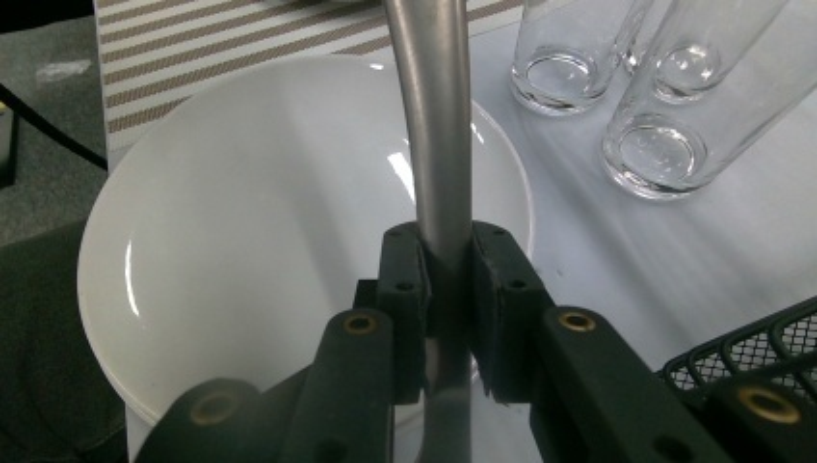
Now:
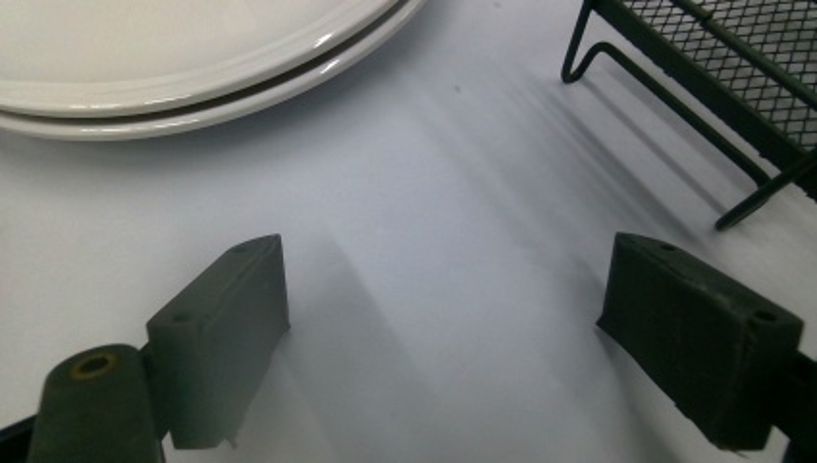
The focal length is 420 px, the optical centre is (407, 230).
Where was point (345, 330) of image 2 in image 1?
out of view
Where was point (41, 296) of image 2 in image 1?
out of view
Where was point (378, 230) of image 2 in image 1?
out of view
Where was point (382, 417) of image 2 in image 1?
out of view
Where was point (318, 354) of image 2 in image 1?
out of view
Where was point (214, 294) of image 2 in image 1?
on the gripper
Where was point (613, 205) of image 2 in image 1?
out of view
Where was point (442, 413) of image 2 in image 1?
out of view
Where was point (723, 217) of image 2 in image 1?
on the gripper
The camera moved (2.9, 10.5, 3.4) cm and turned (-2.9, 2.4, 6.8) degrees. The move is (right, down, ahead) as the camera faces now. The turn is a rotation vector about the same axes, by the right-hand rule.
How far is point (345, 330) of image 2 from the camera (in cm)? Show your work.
In image 1: out of view, so can't triangulate
Depth ≈ 10.3 cm
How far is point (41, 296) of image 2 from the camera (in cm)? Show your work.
In image 1: out of view, so can't triangulate
Depth ≈ 11.1 cm
